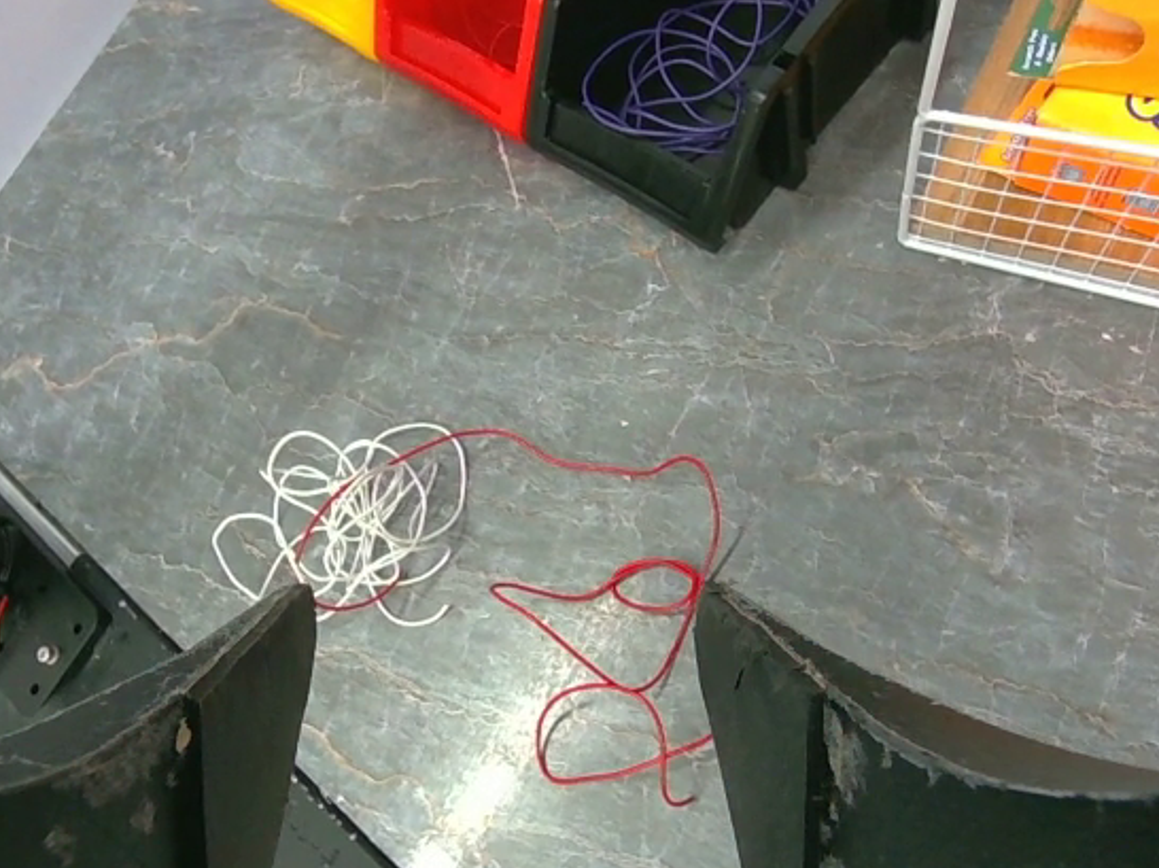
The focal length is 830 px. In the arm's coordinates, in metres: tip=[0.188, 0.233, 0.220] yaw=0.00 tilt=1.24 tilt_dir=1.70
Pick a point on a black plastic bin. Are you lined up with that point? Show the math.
Black plastic bin: pixel (803, 81)
Spot straight below the gripper: (691, 708)
Error right in the picture ≈ 0.075 m
Error up in the picture ≈ 0.228 m
Picture right, in the arm's axes = (cos(yaw), sin(yaw)) = (cos(0.00), sin(0.00)) = (1.000, 0.000)
Picture up, in the arm's axes = (-sin(yaw), cos(yaw)) = (0.000, 1.000)
Move = error right × picture right + error up × picture up = 0.075 × (1.000, 0.000) + 0.228 × (0.000, 1.000) = (0.075, 0.228) m
New position = tip + move = (0.188, 0.233) + (0.075, 0.228) = (0.263, 0.461) m
Distance to move = √(0.075² + 0.228²) = 0.240 m
Lined up (within 0.02 m)? 0.240 ≥ 0.02, so no
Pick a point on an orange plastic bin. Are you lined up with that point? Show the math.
Orange plastic bin: pixel (359, 26)
Spot straight below the gripper: (691, 708)
Error right in the picture ≈ -0.143 m
Error up in the picture ≈ 0.372 m
Picture right, in the arm's axes = (cos(yaw), sin(yaw)) = (cos(0.00), sin(0.00)) = (1.000, 0.000)
Picture up, in the arm's axes = (-sin(yaw), cos(yaw)) = (0.000, 1.000)
Move = error right × picture right + error up × picture up = -0.143 × (1.000, 0.000) + 0.372 × (0.000, 1.000) = (-0.143, 0.372) m
New position = tip + move = (0.188, 0.233) + (-0.143, 0.372) = (0.045, 0.605) m
Distance to move = √((-0.143)² + 0.372²) = 0.399 m
Lined up (within 0.02 m)? 0.399 ≥ 0.02, so no
